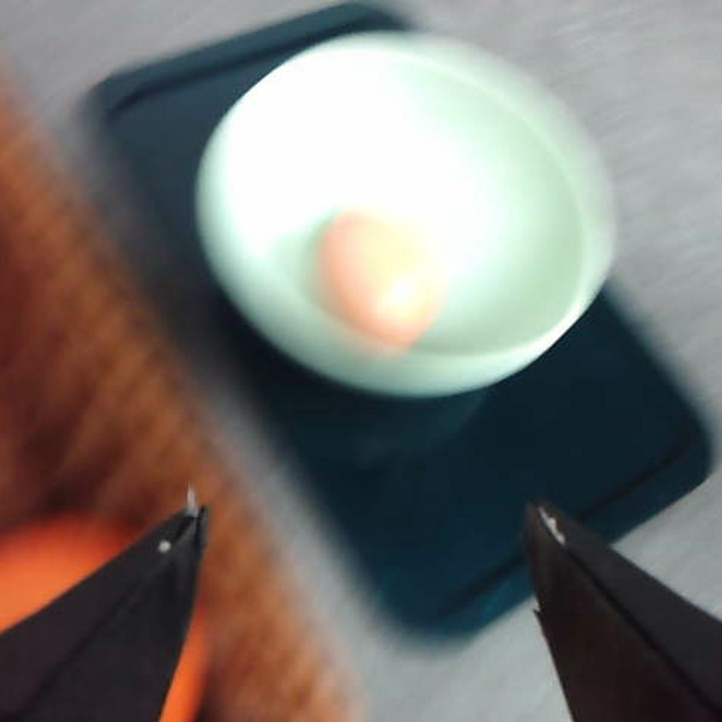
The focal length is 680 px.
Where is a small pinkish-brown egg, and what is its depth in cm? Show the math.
Pixel: (381, 277)
Endpoints: (320, 247), (439, 307)
Span in pixels = √((439 − 320)² + (307 − 247)²) = 133 px
Physical span ≈ 5.4 cm
Distance = focal length × physical span ÷ span in pixels = 680 × 5.4 ÷ 133 = 27.6 cm
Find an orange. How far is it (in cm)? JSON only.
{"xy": [8, 578], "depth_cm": 16.6}
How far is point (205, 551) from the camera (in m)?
0.188
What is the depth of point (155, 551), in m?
0.106
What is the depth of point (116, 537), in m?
0.187
